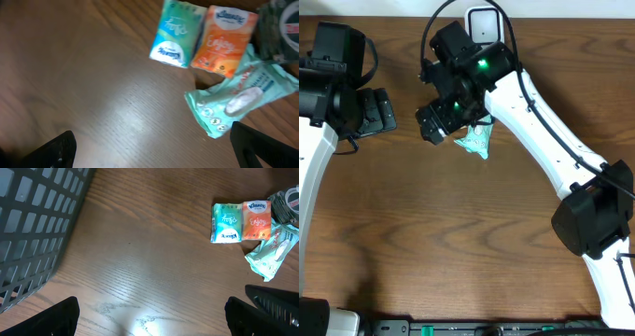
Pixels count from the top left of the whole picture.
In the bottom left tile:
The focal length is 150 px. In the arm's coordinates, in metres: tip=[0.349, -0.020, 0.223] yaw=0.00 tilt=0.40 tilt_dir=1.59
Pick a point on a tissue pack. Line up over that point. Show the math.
Tissue pack: pixel (240, 221)
Going straight down, the gripper lands at: (151, 261)
Offset right in the picture: about 0.168 m
Offset up in the picture: about 0.082 m
Picture right, in the arm's axes = (cos(yaw), sin(yaw)) = (cos(0.00), sin(0.00)) = (1.000, 0.000)
Picture up, in the arm's axes = (-sin(yaw), cos(yaw)) = (0.000, 1.000)
Move = offset right * picture right + offset up * picture up = 0.168 * (1.000, 0.000) + 0.082 * (0.000, 1.000) = (0.168, 0.082) m
New position = tip + move = (0.349, -0.020) + (0.168, 0.082) = (0.517, 0.062) m
Distance to move = sqrt(0.168^2 + 0.082^2) = 0.187 m
Lined up to begin with (within 0.02 m)? 0.187 >= 0.02, so no
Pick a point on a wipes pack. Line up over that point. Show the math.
Wipes pack: pixel (273, 252)
Going straight down, the gripper lands at: (151, 261)
Offset right in the picture: about 0.229 m
Offset up in the picture: about 0.025 m
Picture right, in the arm's axes = (cos(yaw), sin(yaw)) = (cos(0.00), sin(0.00)) = (1.000, 0.000)
Picture up, in the arm's axes = (-sin(yaw), cos(yaw)) = (0.000, 1.000)
Move = offset right * picture right + offset up * picture up = 0.229 * (1.000, 0.000) + 0.025 * (0.000, 1.000) = (0.229, 0.025) m
New position = tip + move = (0.349, -0.020) + (0.229, 0.025) = (0.578, 0.005) m
Distance to move = sqrt(0.229^2 + 0.025^2) = 0.230 m
Lined up to begin with (within 0.02 m)? 0.230 >= 0.02, so no
